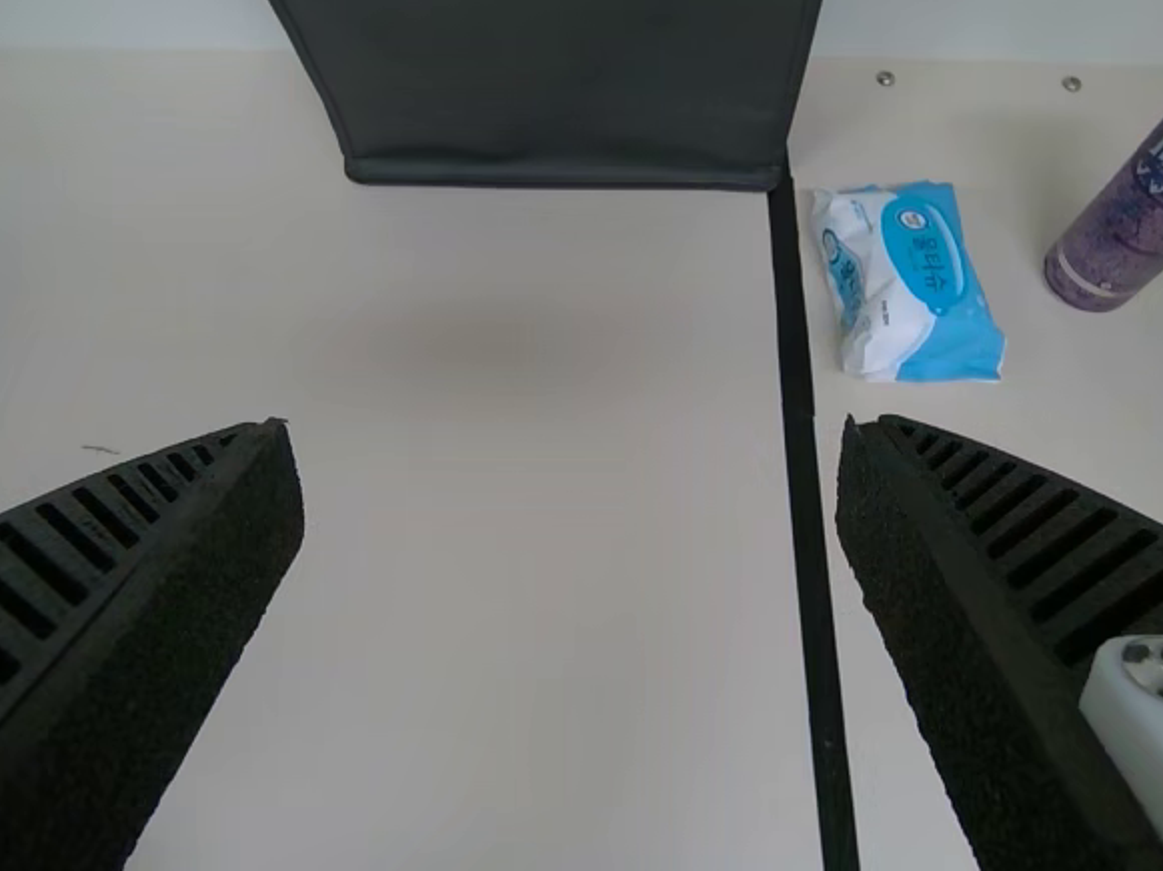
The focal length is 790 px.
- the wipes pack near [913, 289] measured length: 123 millimetres
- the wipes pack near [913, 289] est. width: 84 millimetres
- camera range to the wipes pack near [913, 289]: 443 millimetres
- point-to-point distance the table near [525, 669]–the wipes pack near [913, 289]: 297 millimetres
